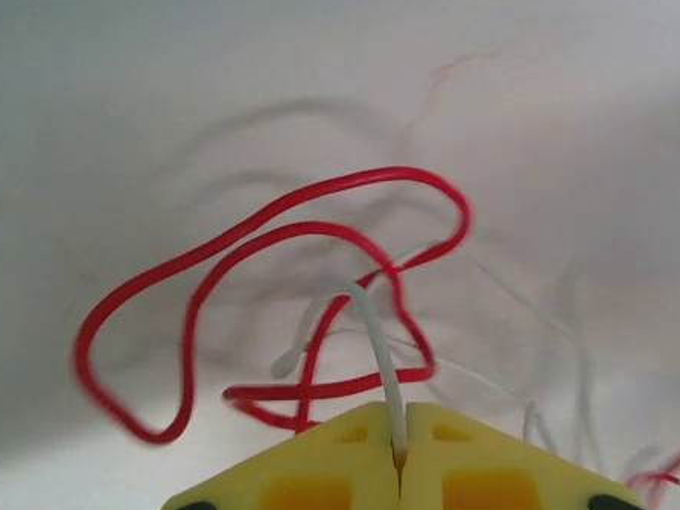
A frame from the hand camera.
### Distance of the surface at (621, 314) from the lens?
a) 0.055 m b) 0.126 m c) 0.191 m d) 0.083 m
c) 0.191 m

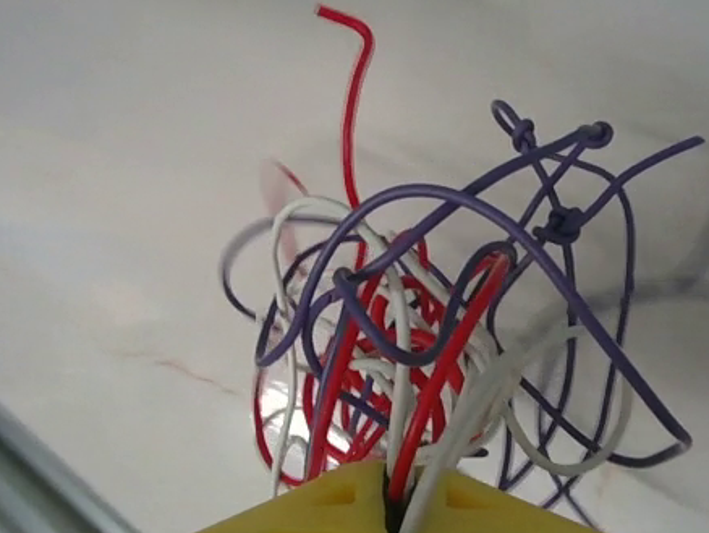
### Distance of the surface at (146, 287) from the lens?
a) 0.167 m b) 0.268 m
b) 0.268 m

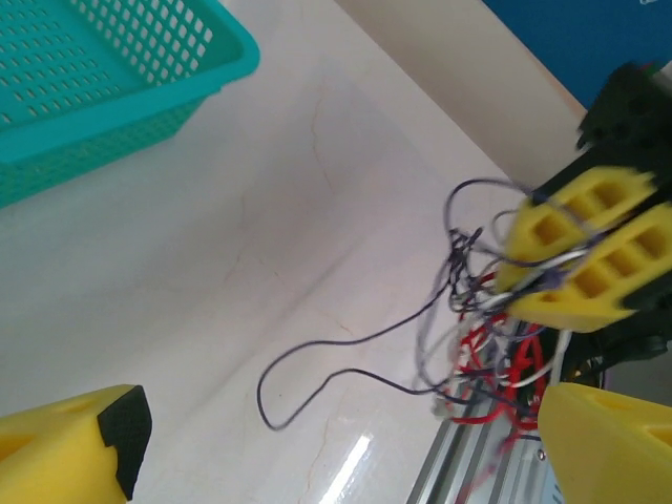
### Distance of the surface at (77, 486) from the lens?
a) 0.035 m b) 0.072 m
b) 0.072 m

